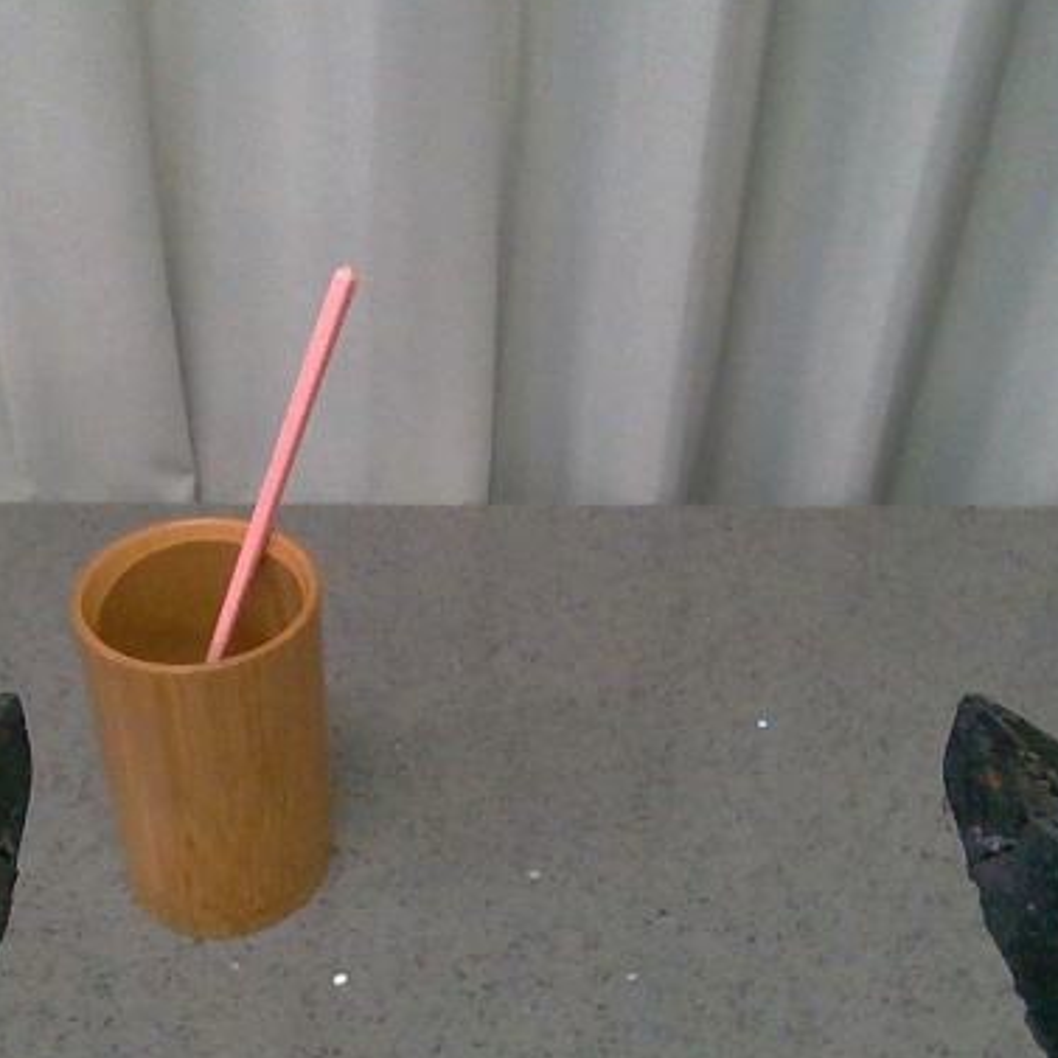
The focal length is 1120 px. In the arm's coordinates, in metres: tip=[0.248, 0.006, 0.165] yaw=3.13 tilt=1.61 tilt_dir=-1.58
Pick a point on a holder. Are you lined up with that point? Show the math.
Holder: at (206, 728)
Going straight down, the gripper lands: below the image
Offset right in the image: about -0.066 m
Offset up in the image: about 0.190 m
Image right, in the arm's axes = (cos(yaw), sin(yaw)) = (cos(3.13), sin(3.13)) = (-1.000, 0.012)
Image up, in the arm's axes = (-sin(yaw), cos(yaw)) = (-0.012, -1.000)
Move = offset right * image right + offset up * image up = -0.066 * (-1.000, 0.012) + 0.190 * (-0.012, -1.000) = (0.064, -0.191) m
Goal = tip + move = (0.248, 0.006) + (0.064, -0.191) = (0.312, -0.185) m
Length of the move = sqrt(0.064^2 + (-0.191)^2) = 0.201 m
Lined up (within 0.02 m)? 0.201 >= 0.02, so no
